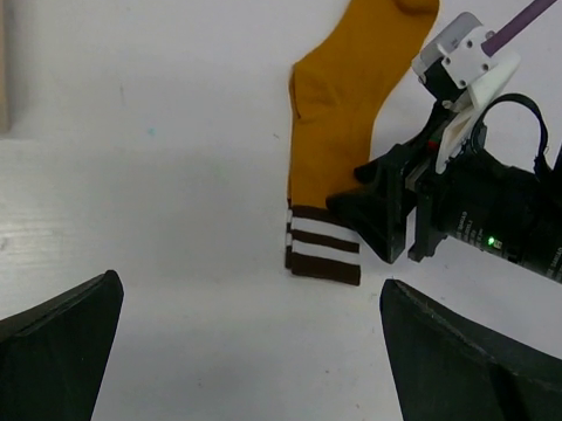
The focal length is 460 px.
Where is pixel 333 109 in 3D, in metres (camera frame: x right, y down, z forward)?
(0.046, -0.090, 0.416)

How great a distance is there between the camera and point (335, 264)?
391mm

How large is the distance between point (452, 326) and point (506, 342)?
0.011 metres

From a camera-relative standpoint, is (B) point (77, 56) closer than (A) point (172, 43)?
Yes

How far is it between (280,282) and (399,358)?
0.241 m

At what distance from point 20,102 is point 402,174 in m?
0.255

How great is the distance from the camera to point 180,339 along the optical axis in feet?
1.071

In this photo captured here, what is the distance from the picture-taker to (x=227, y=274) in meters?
0.350

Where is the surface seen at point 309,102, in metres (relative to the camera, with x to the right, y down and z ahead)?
(0.025, -0.094, 0.405)

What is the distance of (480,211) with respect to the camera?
28.5cm

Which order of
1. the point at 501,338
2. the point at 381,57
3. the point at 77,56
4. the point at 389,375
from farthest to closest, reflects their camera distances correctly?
the point at 381,57
the point at 389,375
the point at 77,56
the point at 501,338

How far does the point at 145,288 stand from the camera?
32.1cm

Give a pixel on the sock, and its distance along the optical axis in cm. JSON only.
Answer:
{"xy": [345, 101], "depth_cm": 42.3}

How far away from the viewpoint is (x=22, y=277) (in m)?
0.288

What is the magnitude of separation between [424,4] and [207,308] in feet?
1.235

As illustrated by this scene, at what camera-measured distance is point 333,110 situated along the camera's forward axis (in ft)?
1.362

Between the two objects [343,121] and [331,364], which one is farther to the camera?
[343,121]

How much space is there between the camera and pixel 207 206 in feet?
1.154
